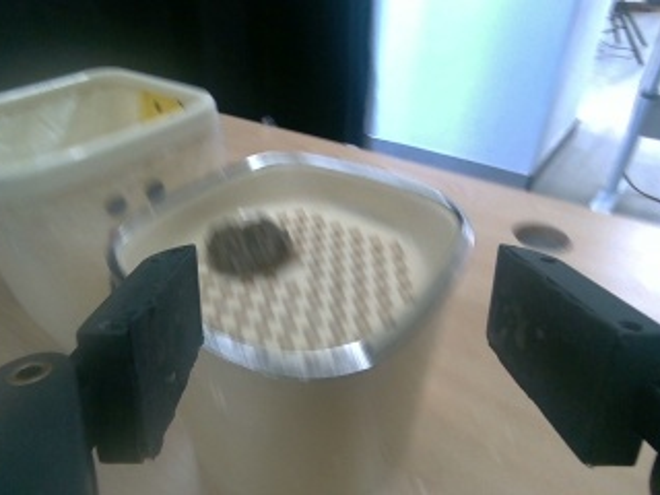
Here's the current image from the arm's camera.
In this image, the depth of the spot at [97, 174] is roughly 247mm.
The Euclidean distance from the spot at [283, 176] to the spot at [194, 201] measures 53mm.
The spot at [194, 201] lies at roughly 241mm from the camera.
The spot at [283, 176] has a depth from the camera of 262mm.
Measured from the camera, the spot at [397, 242] is 231mm away.
